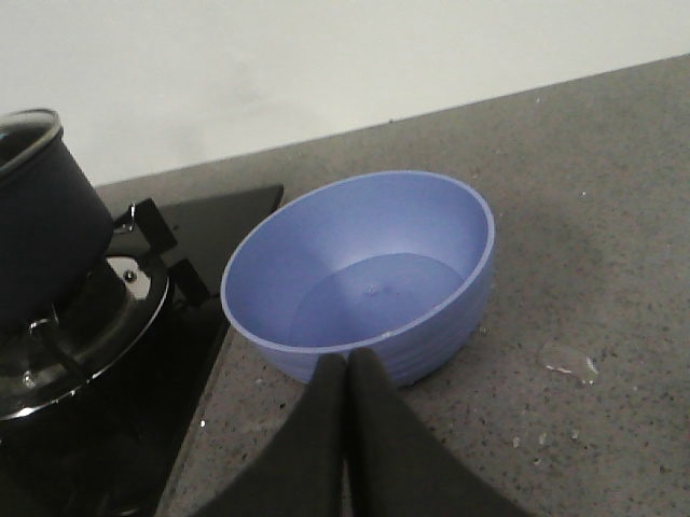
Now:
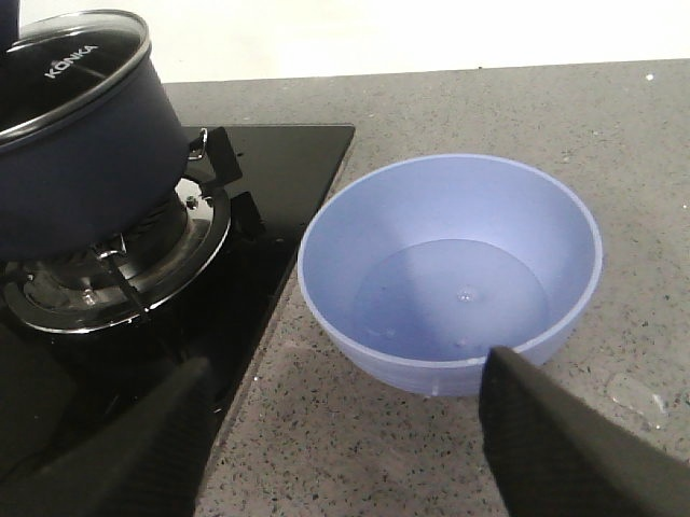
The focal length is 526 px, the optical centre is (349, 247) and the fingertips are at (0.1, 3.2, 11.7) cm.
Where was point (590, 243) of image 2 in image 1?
[483, 218]
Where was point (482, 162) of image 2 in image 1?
[385, 177]
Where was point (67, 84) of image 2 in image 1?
out of view
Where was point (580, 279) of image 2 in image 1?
[479, 249]
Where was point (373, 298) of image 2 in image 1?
[309, 322]
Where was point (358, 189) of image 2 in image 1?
[276, 220]
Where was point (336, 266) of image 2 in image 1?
[267, 296]
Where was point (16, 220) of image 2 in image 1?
out of view
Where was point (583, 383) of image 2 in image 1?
[516, 358]
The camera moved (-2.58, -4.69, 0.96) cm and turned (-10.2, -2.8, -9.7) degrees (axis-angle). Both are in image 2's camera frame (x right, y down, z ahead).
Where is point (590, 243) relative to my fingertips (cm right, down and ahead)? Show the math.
Same point in image 1: (483, 218)
Lens distortion: small
Without the rotation = (483, 218) rotated by (10.2, 2.8, 9.7) degrees = (525, 148)
Shift in y = 148 - 243 = -95 px
Pixels from centre = 148 - 247 = -99 px
Depth = (focal length · move down - pixels from centre · move ahead) / shift = (526 · (-4.69) - (-99) · 0.96) / (-95) = (-2466.94 - (-95.04)) / (-95) = -2371.9 / (-95) = 25.0 cm
Right of the camera = (x - centre x) · depth / focal length = (590 - 349) · 25.0 / 526 = 11.5 cm
Down from the camera = (y - centre y) · depth / focal length = (243 - 247) · 25.0 / 526 = -0.2 cm
From the fingertips = (right, down, depth) - fingertips = (11.5, -0.2, 25.0) - (0.1, 3.2, 11.7) = (11.4, -3.4, 13.3) cm
Between the fingers? no
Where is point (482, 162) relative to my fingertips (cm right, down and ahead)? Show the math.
Same point in image 1: (385, 177)
Lens distortion: small
Without the rotation = (385, 177) rotated by (10.2, 2.8, 9.7) degrees = (433, 88)
Shift in y = 88 - 162 = -74 px
Pixels from centre = 88 - 247 = -159 px
Depth = (focal length · move down - pixels from centre · move ahead) / shift = (526 · (-4.69) - (-159) · 0.96) / (-74) = (-2466.94 - (-152.64)) / (-74) = -2314.3 / (-74) = 31.3 cm
Right of the camera = (x - centre x) · depth / focal length = (482 - 349) · 31.3 / 526 = 7.9 cm
Down from the camera = (y - centre y) · depth / focal length = (162 - 247) · 31.3 / 526 = -5.1 cm
From the fingertips = (right, down, depth) - fingertips = (7.9, -5.1, 31.3) - (0.1, 3.2, 11.7) = (7.8, -8.3, 19.6) cm
Between the fingers? no
